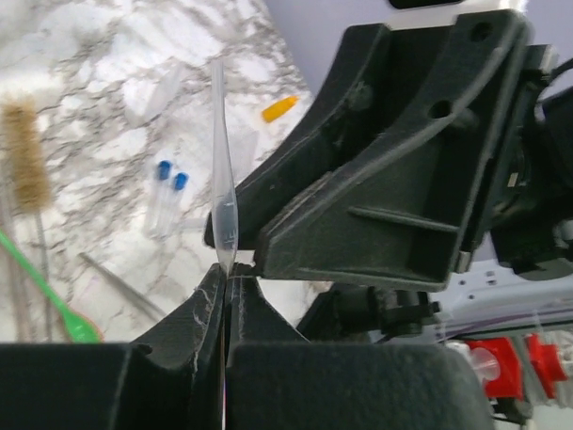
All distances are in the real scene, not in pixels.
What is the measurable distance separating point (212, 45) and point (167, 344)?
570 mm

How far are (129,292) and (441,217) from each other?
11.42 inches

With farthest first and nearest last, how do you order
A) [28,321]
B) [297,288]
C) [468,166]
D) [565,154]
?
[297,288]
[28,321]
[565,154]
[468,166]

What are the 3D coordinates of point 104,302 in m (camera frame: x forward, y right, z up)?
(0.335, -0.155, -0.075)

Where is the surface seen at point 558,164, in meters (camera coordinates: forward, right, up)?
(0.210, 0.133, 0.025)

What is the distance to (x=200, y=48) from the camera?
54.9cm

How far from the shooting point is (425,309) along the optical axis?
0.50m

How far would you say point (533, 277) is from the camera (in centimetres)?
27.2

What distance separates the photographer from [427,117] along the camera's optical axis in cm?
14.0

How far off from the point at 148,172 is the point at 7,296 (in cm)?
18.1

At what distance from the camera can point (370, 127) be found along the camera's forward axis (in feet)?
0.58

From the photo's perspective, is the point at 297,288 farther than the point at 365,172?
Yes

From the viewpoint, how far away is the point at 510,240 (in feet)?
0.86

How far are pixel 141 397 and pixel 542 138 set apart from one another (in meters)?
0.23

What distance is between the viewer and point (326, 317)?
564 mm

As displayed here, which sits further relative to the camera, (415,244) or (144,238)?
(144,238)

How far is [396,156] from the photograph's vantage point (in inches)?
5.37

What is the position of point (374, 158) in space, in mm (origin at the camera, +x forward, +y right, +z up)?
(135, 28, 18)

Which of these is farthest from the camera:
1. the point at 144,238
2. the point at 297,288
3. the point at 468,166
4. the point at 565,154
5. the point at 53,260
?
the point at 297,288

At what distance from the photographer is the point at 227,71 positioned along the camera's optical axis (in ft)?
1.90

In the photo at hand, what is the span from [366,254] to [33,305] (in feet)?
0.88

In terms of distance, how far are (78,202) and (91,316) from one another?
0.327ft
